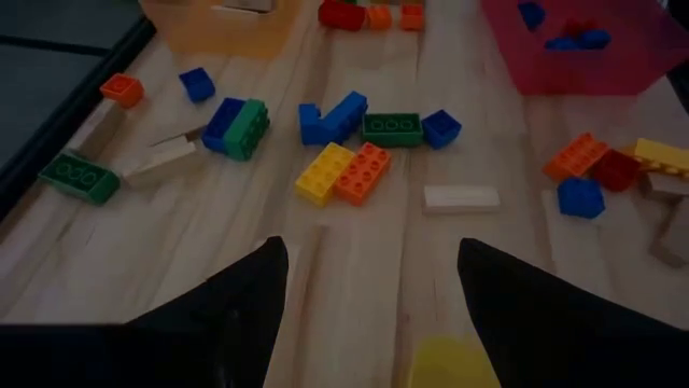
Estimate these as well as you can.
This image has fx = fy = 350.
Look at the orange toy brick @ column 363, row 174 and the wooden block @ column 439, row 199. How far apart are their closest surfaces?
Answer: 4.2 cm
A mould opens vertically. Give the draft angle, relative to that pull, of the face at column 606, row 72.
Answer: 3 degrees
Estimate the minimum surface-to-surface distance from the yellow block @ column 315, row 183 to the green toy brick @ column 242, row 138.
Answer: 6.7 cm
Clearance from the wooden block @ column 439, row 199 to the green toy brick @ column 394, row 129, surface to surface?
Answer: 5.9 cm
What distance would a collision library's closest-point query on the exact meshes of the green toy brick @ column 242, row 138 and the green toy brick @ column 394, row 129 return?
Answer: 10.5 cm
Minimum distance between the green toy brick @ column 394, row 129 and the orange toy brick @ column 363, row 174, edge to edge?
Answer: 1.2 cm
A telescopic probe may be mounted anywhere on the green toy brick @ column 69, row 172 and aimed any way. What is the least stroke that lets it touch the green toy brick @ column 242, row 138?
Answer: 10.9 cm
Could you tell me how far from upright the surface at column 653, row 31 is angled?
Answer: 3 degrees
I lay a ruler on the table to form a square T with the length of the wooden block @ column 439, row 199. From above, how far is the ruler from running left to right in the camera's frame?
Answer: 90 degrees
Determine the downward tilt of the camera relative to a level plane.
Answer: 56 degrees
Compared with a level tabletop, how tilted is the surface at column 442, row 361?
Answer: 1 degree
